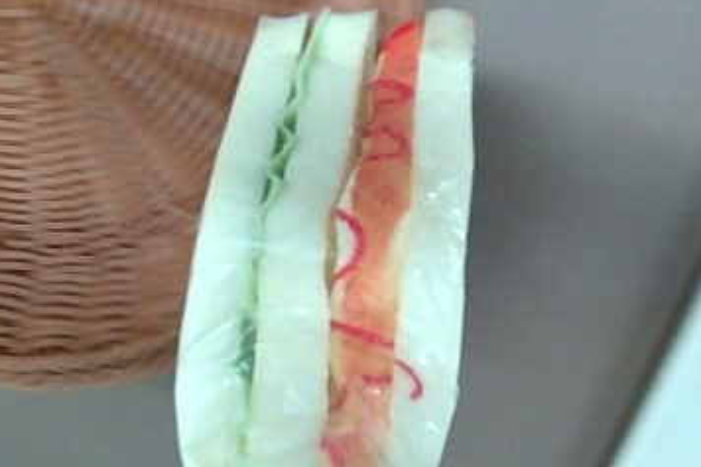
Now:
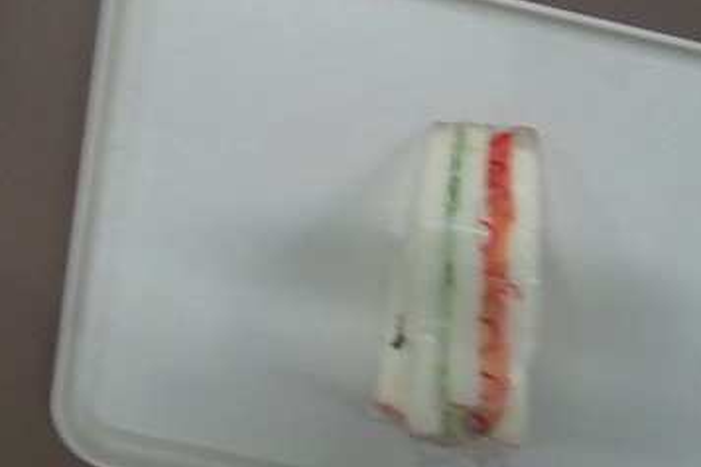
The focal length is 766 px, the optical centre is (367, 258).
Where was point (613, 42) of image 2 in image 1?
out of view
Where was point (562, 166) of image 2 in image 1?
out of view
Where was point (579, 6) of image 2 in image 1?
out of view
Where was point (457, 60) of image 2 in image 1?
out of view
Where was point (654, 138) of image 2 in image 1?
out of view
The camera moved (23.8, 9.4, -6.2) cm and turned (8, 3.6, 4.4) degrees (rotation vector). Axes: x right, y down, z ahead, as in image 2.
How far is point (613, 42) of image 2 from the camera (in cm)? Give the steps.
Match in image 1: out of view, so can't triangulate
Depth: about 34.1 cm
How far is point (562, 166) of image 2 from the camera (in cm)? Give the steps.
Match in image 1: out of view, so can't triangulate
Depth: about 35.5 cm
